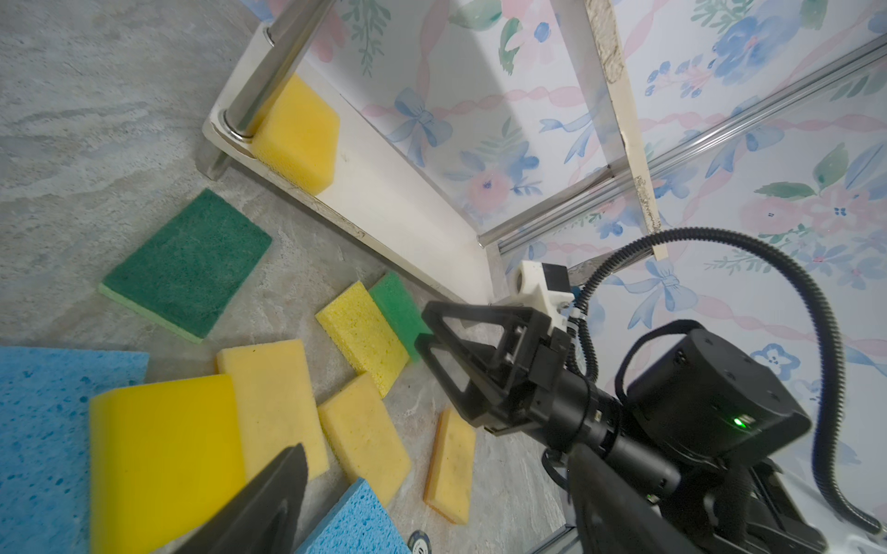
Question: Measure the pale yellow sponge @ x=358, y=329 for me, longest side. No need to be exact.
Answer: Approximately 12 cm

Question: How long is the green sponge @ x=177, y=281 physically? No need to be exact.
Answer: Approximately 12 cm

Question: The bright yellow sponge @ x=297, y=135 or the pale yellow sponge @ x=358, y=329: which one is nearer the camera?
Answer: The bright yellow sponge

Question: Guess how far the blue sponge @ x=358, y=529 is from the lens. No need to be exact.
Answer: Approximately 27 cm

